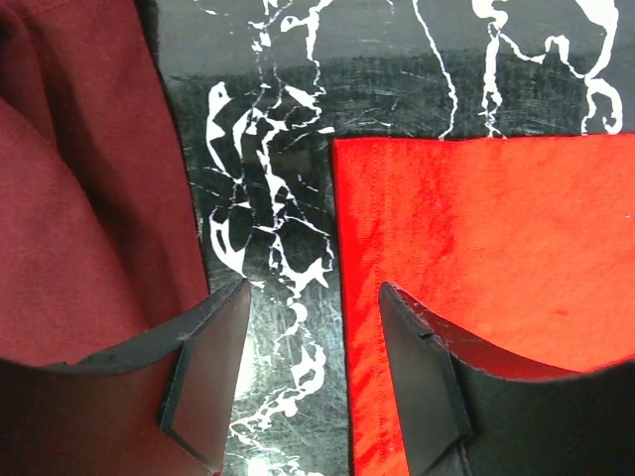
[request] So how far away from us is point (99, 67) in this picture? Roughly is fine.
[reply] 12cm
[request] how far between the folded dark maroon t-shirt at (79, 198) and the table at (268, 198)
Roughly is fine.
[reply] 7cm
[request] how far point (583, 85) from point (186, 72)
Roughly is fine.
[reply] 17cm
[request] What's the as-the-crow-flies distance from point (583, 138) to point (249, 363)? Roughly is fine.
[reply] 19cm
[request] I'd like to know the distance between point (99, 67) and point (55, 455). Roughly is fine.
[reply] 12cm
